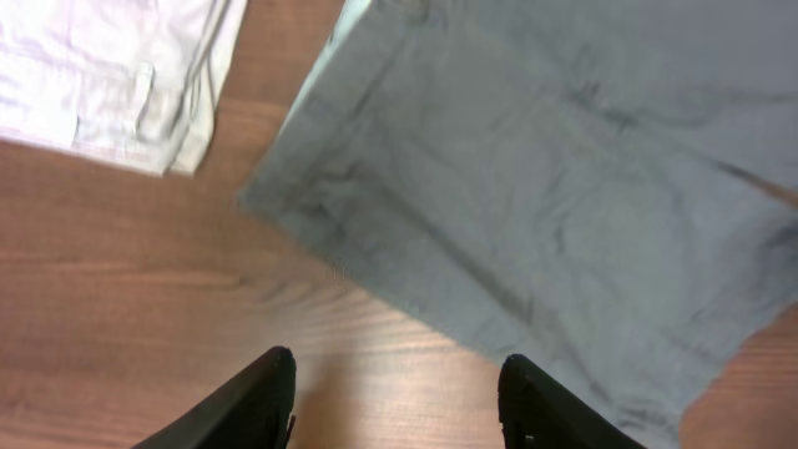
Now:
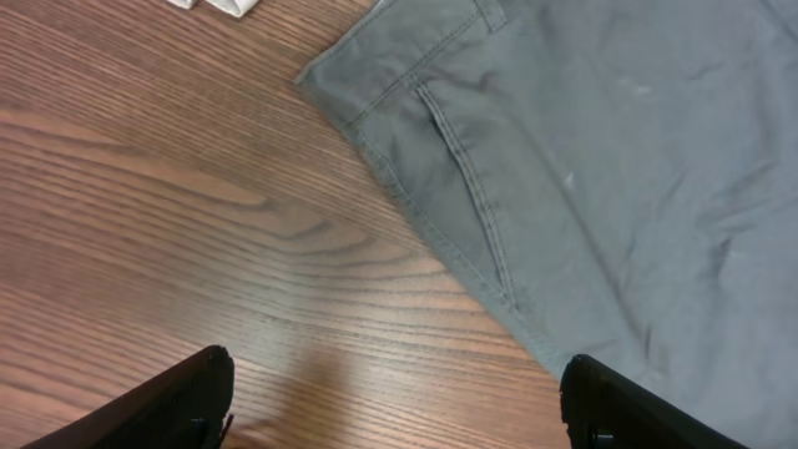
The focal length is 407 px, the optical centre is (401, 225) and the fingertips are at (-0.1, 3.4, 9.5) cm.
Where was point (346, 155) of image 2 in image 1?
[280, 238]
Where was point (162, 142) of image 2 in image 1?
[166, 259]
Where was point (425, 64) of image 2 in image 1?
[310, 172]
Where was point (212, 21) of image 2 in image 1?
[179, 179]
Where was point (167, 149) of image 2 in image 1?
[170, 262]
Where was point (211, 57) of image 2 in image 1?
[183, 201]
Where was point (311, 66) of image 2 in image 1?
[238, 194]
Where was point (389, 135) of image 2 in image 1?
[297, 222]
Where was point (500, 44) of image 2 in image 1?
[355, 145]
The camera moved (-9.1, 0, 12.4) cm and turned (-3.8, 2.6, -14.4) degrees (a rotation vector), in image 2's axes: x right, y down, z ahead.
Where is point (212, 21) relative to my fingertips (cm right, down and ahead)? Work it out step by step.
Same point in image 1: (179, 179)
Lens distortion: small
With the camera's turn undone = (179, 179) rotated by (3.8, -2.6, 14.4) degrees = (174, 92)
Disparity in y = 92 - 21 = 71 px
Pixels from centre = 92 - 225 = -133 px
Depth = (focal length * move down - pixels from centre * move ahead) / disparity = (407 * 0 - (-133) * 12.4) / 71 = (0 - (-1649.2)) / 71 = 1649.2 / 71 = 23.2 cm
Right of the camera: about -10.9 cm
Down from the camera: about -11.8 cm
From the fingertips = (right, down, depth) - fingertips = (-10.9, -11.8, 23.2) - (-0.1, 3.4, 9.5) = (-10.8, -15.2, 13.7) cm
Between the fingers? no
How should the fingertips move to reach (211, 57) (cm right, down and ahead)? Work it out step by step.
Same point in image 1: (183, 201)
Lens distortion: small
With the camera's turn undone = (183, 201) rotated by (3.8, -2.6, 14.4) degrees = (173, 115)
Disparity in y = 115 - 57 = 58 px
Pixels from centre = 115 - 225 = -110 px
Depth = (focal length * move down - pixels from centre * move ahead) / disparity = (407 * 0 - (-110) * 12.4) / 58 = (0 - (-1364)) / 58 = 1364 / 58 = 23.5 cm
Right of the camera: about -11.0 cm
Down from the camera: about -9.8 cm
From the fingertips = (right, down, depth) - fingertips = (-11.0, -9.8, 23.5) - (-0.1, 3.4, 9.5) = (-10.9, -13.2, 14.0) cm
Between the fingers? no
